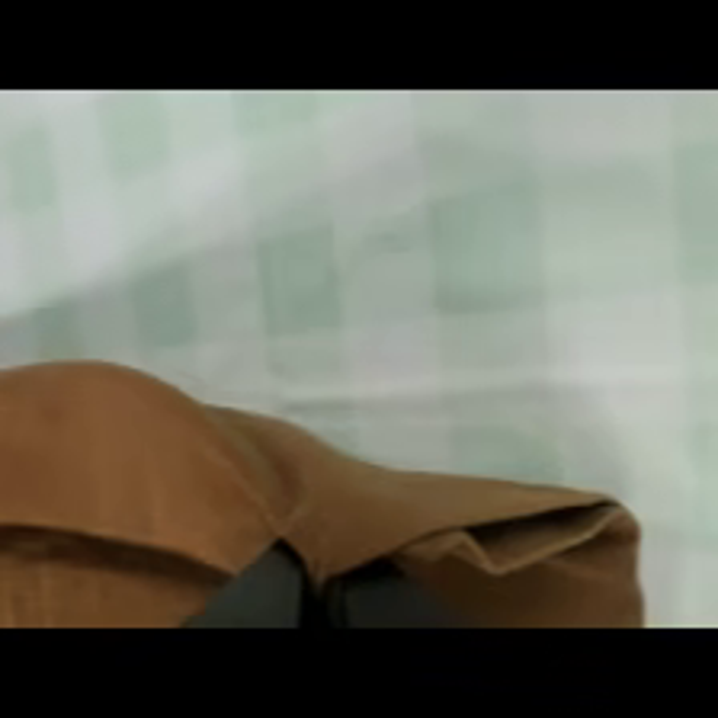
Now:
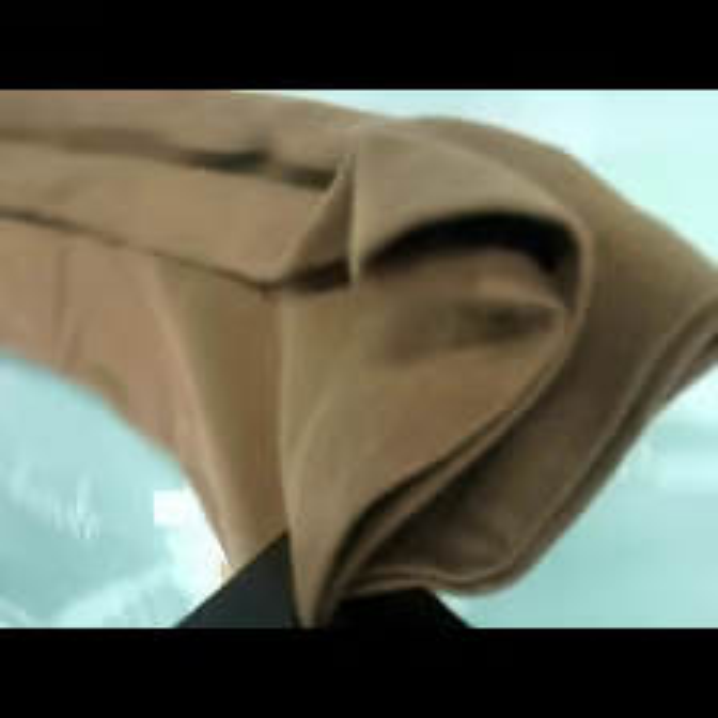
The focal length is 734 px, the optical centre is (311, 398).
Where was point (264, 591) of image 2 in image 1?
on the gripper
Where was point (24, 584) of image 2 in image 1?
out of view
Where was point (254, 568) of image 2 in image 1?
on the gripper
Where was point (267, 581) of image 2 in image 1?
on the gripper
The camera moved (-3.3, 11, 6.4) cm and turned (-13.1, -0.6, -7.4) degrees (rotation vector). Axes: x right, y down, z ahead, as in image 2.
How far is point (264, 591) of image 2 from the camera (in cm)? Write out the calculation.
Same point in image 1: it moves with the camera, so can't triangulate
Depth ≈ 14.7 cm
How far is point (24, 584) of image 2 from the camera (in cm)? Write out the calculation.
Same point in image 1: out of view, so can't triangulate
Depth ≈ 55.8 cm
